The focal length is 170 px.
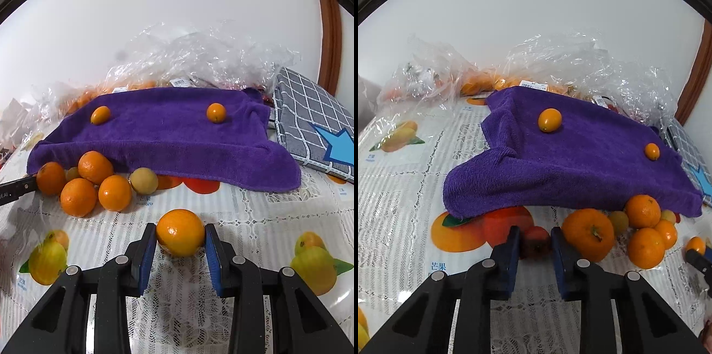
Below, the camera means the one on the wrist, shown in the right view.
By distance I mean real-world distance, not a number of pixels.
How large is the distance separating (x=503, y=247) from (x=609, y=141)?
0.255 metres

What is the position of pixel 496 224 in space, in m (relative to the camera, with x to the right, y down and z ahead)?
(-0.031, 0.037, 0.126)

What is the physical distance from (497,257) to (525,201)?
6.7 centimetres

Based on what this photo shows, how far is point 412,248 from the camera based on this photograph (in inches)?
3.64

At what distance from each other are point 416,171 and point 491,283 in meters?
0.140

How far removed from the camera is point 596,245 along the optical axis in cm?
10.1

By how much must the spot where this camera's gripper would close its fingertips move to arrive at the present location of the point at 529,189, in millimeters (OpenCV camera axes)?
(-5, -33, 7)

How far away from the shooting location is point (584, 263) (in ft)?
0.235

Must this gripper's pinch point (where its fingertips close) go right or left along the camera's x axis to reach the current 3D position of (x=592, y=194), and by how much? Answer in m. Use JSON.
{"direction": "right", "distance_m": 0.052}

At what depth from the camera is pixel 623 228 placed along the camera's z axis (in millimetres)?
133

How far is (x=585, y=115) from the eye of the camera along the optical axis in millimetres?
297

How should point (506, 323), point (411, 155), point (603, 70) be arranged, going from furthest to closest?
1. point (603, 70)
2. point (411, 155)
3. point (506, 323)

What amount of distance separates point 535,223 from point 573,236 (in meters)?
0.039

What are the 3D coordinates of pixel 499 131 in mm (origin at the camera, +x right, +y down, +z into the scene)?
(-35, -45, 159)

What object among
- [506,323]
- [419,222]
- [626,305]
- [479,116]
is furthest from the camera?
[479,116]

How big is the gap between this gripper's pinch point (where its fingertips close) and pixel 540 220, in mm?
15

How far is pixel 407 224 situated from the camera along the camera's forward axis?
0.339 feet

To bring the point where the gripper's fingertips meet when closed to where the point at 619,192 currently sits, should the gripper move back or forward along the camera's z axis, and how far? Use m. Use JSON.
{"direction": "forward", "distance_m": 0.019}

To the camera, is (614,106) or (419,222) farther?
(614,106)

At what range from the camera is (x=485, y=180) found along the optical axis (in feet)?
0.394

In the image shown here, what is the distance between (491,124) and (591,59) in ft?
1.134

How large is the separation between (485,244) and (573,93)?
1.141 ft

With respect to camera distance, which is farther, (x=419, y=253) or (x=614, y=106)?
(x=614, y=106)

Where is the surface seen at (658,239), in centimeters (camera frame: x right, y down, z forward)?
(11.3, 5.5, 11.6)

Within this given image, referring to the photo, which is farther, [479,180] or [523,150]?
[523,150]

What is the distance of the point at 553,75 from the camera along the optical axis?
1.094 ft

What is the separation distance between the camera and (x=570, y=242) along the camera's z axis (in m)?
0.107
